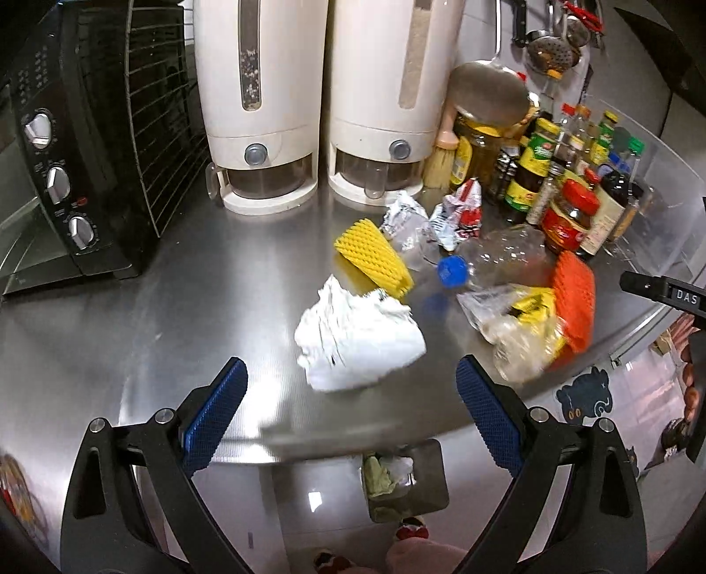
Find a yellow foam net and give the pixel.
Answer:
(373, 258)

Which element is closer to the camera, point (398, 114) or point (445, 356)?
point (445, 356)

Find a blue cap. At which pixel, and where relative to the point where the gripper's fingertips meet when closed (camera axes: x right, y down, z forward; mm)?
(452, 270), offset (97, -48, 121)

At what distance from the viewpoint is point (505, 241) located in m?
0.270

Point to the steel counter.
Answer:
(133, 318)

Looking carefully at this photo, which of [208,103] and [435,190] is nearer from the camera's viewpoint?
[208,103]

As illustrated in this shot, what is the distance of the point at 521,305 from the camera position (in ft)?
0.775

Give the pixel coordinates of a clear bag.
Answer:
(521, 327)

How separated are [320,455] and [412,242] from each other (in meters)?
0.226

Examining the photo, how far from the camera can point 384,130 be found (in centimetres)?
28.9

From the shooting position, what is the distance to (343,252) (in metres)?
0.291

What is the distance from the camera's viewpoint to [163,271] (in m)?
0.273

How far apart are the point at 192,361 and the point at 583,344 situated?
16.23 inches

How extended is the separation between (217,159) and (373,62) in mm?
222

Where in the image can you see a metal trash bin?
[404,481]

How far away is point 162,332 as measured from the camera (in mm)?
222

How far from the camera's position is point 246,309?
0.251m

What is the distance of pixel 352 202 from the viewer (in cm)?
38.2

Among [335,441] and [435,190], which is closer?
[335,441]

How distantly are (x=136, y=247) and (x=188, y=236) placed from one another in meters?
0.079

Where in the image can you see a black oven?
[66,146]

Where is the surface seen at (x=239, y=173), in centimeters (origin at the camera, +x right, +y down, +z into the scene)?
(-15.0, -14.6, 31.3)

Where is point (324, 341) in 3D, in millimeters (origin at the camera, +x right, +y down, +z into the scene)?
(-23, 46, 213)
